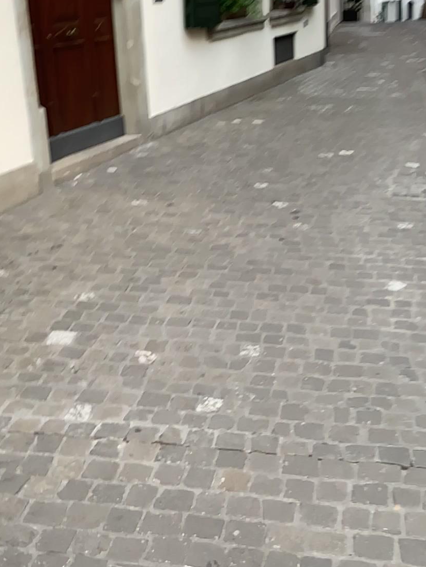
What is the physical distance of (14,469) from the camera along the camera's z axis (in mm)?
2575

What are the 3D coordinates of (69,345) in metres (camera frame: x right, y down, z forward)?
(-0.58, 0.25, 3.36)

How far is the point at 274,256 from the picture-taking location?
4.24 m

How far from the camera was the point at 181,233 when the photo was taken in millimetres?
4581

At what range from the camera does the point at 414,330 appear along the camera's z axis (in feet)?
11.3

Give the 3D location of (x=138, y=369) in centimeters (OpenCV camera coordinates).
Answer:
(-28, 32, 318)

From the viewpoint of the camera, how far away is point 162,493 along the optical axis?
8.09 ft

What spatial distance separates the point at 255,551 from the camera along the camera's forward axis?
223 centimetres

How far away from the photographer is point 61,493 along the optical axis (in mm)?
2466

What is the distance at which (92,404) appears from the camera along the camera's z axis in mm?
2940

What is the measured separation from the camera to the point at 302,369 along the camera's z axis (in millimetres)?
3140

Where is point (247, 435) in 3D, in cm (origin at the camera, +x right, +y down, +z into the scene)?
(11, 49, 274)
